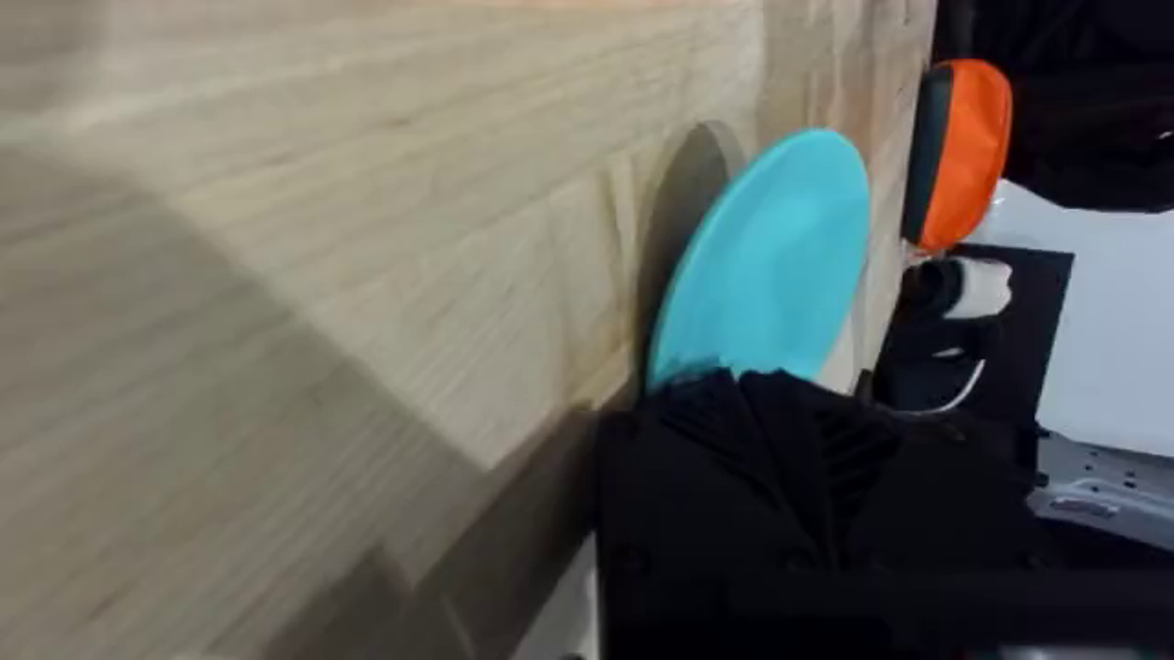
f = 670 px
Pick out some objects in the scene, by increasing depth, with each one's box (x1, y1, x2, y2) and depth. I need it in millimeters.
- orange and black pouch: [903, 59, 1013, 253]; 815 mm
- white board: [970, 182, 1174, 456]; 1749 mm

